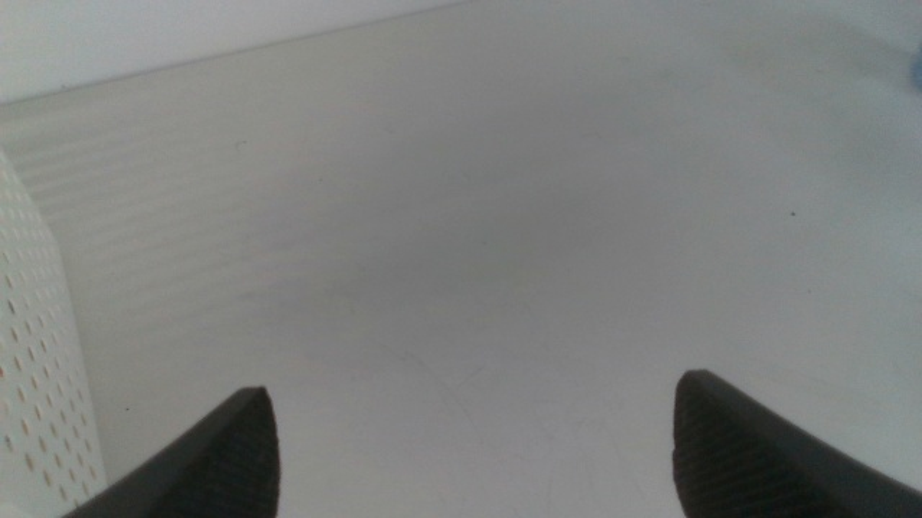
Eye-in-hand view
the dustbin near (36, 389) ahead of fingertips along the gripper's pointing direction:
144 millimeters.
the dustbin near (36, 389) offset left or right of the jaws:
187 millimeters left.
